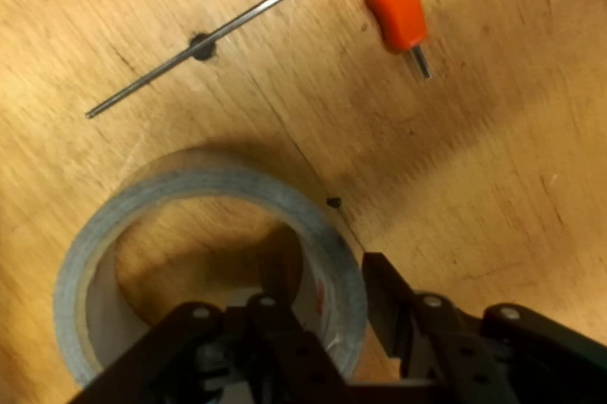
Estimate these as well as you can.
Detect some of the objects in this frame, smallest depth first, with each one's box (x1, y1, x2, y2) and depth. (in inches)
thin metal rod: [86, 0, 282, 119]; 6.3 in
thin metal rod: [411, 45, 431, 79]; 6.5 in

